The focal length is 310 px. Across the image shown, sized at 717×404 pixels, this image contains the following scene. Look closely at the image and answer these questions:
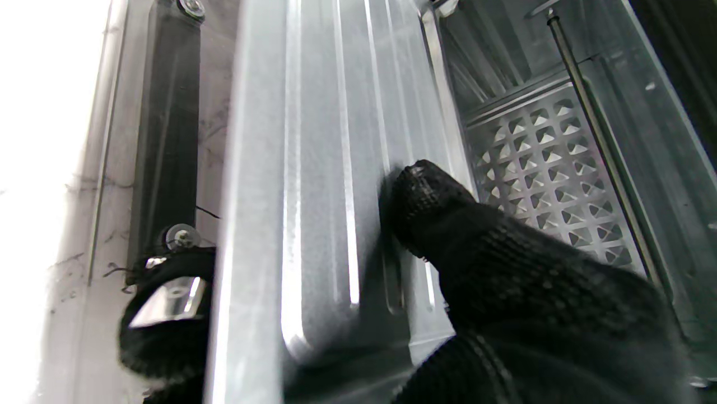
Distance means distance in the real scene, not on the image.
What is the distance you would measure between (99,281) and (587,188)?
35.2 centimetres

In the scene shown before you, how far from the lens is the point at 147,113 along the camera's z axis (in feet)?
0.372

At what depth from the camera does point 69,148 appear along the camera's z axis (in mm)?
109

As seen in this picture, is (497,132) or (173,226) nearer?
(173,226)

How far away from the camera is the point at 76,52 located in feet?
0.389

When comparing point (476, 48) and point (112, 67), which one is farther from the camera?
point (476, 48)

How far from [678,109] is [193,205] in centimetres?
20.1

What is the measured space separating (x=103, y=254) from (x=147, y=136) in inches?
1.76

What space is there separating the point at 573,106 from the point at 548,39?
0.072m

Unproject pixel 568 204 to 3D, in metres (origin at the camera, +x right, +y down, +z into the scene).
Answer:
(0.210, -0.001, 0.293)

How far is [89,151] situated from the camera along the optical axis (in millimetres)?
113

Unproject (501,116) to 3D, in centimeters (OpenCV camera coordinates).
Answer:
(16.7, -10.0, 34.0)

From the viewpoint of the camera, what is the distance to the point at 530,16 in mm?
230

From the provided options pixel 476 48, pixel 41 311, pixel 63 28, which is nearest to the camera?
pixel 41 311

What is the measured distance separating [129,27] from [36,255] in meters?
0.105

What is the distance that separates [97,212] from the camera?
0.110m

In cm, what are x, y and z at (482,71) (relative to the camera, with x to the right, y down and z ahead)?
(12.2, -12.5, 28.3)

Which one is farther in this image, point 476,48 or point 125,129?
point 476,48

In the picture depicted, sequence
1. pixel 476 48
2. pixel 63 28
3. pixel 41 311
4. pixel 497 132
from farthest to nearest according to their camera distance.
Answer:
pixel 497 132 → pixel 476 48 → pixel 63 28 → pixel 41 311

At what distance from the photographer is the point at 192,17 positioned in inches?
5.05

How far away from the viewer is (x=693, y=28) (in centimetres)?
11.7

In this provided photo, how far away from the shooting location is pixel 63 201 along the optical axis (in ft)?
0.339

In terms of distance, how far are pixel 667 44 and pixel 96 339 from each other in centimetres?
24.4
